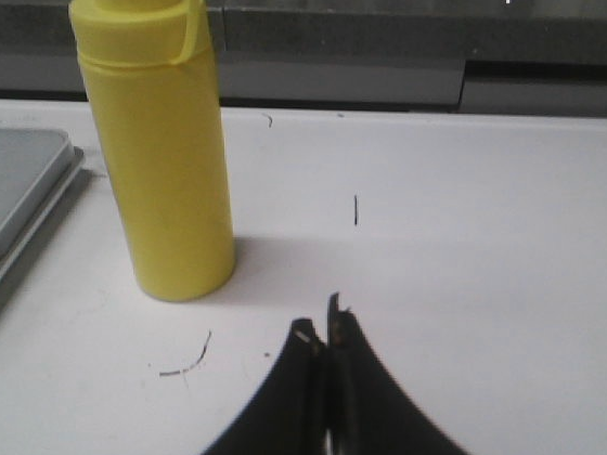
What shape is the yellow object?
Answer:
It is roughly cylindrical.
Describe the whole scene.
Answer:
A white surface with several short dark marks fills most of the view, and a tall yellow object stands on it toward the left. Part of a grey flat item shows at the left edge, and a dark band runs along the top. The dark tip of a gripper points in from the bottom.
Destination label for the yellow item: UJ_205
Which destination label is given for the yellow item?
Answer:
UJ_205
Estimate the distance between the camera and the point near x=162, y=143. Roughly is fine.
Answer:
Depth: 260 millimeters.
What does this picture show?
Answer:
A yellow cylindrical object stands on a white surface with a few dark marks, with a dark gripper reaching in from the bottom edge.
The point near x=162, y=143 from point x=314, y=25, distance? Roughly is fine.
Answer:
Somewhere around 268 millimeters.
